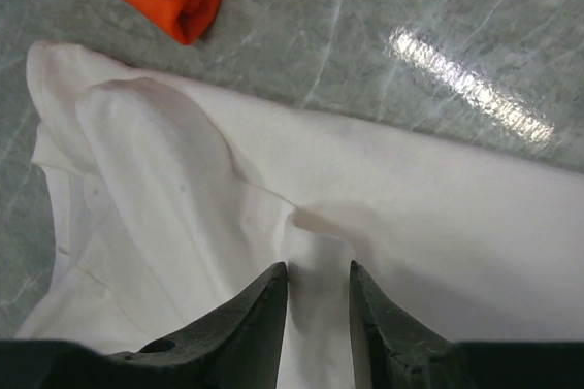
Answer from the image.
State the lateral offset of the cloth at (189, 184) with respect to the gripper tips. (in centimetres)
left by 5.6cm
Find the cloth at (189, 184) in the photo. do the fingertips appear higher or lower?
lower
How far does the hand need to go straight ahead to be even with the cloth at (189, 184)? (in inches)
1.7in
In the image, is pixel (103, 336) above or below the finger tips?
below
